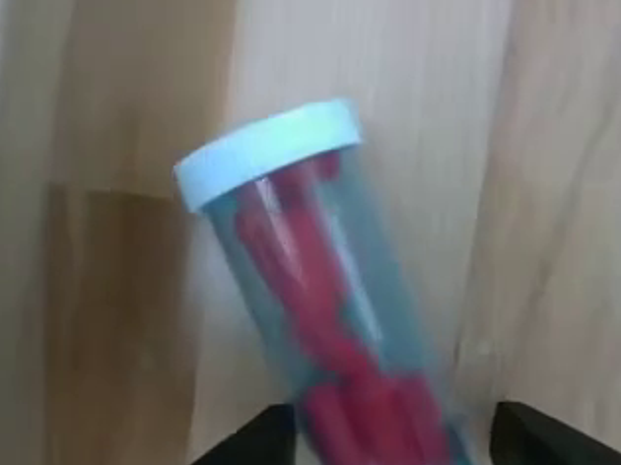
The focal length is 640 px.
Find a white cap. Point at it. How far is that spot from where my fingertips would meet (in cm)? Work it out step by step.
Where the fingertips would meet: pixel (396, 433), depth ≈ 11.0 cm
White cap: pixel (306, 131), depth ≈ 9.2 cm
Forward = object depth − fingertip depth = 9.2 − 11.0 = -1.8 cm
Right of the fingertips ≈ -1.5 cm
Down from the fingertips ≈ -4.7 cm
Total distance = √(forward² + right² + down²) = √((-1.8)² + (-1.5)² + (-4.7)²) = 5.3 cm
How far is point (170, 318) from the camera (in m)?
0.11
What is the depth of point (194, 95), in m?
0.10
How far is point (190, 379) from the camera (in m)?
0.11
